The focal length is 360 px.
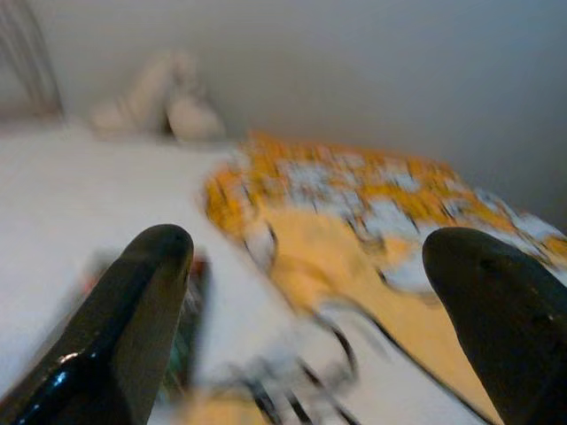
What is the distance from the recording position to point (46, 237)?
511 millimetres

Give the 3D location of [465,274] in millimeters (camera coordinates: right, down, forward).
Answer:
(43, 15, 84)

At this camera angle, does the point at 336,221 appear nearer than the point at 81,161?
Yes

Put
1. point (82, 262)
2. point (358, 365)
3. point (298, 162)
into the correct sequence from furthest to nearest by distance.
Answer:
point (298, 162) → point (82, 262) → point (358, 365)

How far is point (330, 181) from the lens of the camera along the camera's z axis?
920 millimetres

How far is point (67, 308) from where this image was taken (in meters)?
0.373

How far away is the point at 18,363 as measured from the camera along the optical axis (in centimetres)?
31.6

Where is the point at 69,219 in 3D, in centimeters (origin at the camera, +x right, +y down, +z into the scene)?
(-34.5, 1.5, 57.9)

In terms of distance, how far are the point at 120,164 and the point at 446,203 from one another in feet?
2.642

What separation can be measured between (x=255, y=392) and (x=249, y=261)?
0.240 metres

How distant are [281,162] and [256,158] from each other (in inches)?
2.98

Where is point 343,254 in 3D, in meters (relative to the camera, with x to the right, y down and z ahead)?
(0.076, 0.057, 0.457)

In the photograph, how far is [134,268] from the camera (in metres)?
0.073

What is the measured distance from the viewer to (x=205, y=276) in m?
0.427

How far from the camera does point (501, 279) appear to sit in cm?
7.2

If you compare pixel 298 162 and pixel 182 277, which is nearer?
pixel 182 277

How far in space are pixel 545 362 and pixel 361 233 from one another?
51.7 centimetres

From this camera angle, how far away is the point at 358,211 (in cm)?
72.9

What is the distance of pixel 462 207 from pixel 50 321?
2.672 ft

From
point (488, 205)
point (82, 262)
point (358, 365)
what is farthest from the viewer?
point (488, 205)

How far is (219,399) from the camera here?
27.0cm

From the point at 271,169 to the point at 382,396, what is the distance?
29.82 inches

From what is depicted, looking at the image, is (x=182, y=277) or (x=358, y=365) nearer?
(x=182, y=277)
